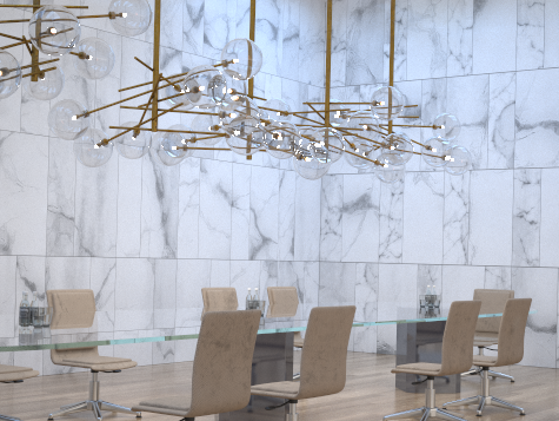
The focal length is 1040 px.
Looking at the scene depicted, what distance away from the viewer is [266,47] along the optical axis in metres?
14.1

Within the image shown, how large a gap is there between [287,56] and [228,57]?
749 centimetres

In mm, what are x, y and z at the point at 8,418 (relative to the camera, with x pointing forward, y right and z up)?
(7503, -1928, -1480)

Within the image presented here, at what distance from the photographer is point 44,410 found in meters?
8.55

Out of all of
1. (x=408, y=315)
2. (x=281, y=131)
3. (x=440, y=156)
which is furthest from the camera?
(x=440, y=156)

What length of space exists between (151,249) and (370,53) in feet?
14.8

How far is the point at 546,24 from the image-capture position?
13098 millimetres

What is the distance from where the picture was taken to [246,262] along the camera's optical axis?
13.7 m

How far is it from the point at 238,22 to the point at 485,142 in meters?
3.56

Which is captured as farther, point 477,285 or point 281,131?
point 477,285

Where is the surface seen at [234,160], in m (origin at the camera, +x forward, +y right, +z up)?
(13.52, -0.57, 0.63)

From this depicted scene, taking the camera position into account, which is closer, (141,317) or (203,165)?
(141,317)

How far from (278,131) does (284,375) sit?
1.88 m

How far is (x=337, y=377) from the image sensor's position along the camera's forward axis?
671cm

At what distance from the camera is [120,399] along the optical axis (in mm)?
9331

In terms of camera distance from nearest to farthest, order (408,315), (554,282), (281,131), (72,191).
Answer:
(281,131) → (408,315) → (72,191) → (554,282)

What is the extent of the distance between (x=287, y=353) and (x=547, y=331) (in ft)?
19.4

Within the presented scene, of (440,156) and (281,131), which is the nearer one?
(281,131)

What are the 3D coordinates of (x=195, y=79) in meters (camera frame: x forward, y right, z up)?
(6.70, -0.53, 0.83)

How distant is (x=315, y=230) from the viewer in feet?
49.1

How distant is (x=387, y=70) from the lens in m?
14.5

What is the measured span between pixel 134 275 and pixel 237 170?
7.36 feet

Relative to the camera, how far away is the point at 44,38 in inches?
229
